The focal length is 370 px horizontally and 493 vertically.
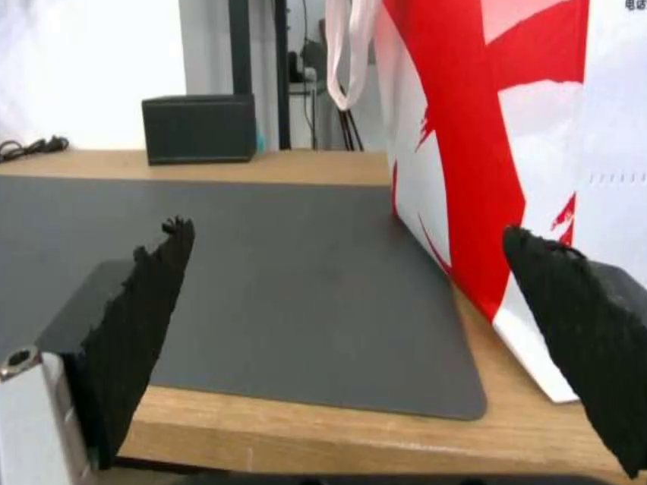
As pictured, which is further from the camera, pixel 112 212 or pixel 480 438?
pixel 112 212

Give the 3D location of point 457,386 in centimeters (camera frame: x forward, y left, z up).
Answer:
(22.3, -8.0, -6.4)

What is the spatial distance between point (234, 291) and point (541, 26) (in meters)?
0.255

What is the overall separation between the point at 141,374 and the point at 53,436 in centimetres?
3.4

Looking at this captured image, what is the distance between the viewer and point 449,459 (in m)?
0.188

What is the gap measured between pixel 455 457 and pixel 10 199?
683mm

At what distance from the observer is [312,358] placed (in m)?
0.247

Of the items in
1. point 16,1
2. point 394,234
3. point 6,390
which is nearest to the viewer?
point 6,390

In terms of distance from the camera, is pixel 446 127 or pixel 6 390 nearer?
pixel 6 390

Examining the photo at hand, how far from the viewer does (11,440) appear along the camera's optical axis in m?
0.061

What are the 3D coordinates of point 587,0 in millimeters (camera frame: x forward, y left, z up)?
(174, -125, 86)

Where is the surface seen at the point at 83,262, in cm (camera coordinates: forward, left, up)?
(37.8, 24.8, -1.6)

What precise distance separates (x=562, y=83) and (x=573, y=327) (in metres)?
0.132

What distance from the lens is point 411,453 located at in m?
0.191

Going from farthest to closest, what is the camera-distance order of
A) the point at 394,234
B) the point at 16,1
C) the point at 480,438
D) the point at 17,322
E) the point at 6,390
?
the point at 16,1 → the point at 394,234 → the point at 17,322 → the point at 480,438 → the point at 6,390

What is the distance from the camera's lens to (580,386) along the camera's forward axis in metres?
0.096

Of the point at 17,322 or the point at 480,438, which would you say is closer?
the point at 480,438

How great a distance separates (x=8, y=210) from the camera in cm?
51.6

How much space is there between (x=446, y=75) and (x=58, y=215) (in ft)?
1.682

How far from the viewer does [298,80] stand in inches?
80.88

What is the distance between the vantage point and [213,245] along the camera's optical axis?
0.398 m

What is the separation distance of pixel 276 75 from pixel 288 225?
1.119m

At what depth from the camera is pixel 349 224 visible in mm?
439
